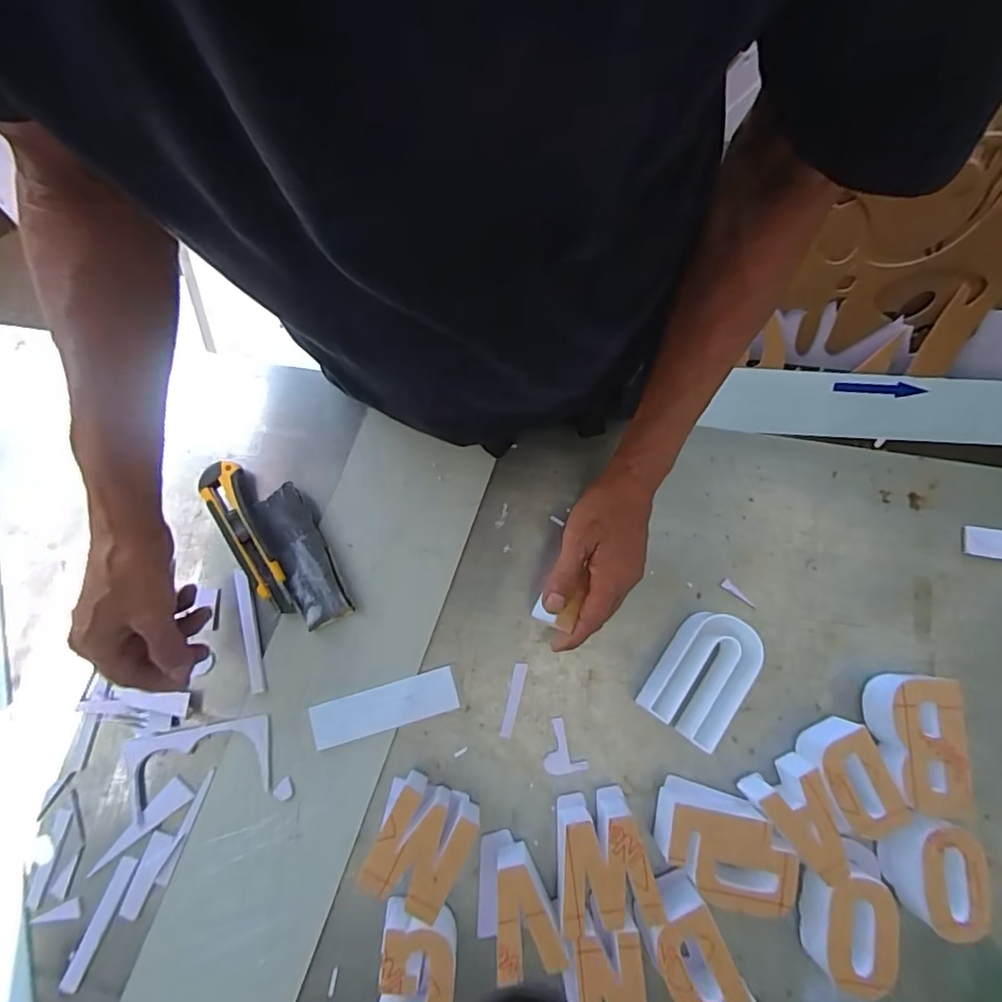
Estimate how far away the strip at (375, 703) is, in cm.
50.0
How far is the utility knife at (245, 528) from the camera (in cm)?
51.7
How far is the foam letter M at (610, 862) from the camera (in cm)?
46.3
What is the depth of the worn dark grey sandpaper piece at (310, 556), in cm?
51.9
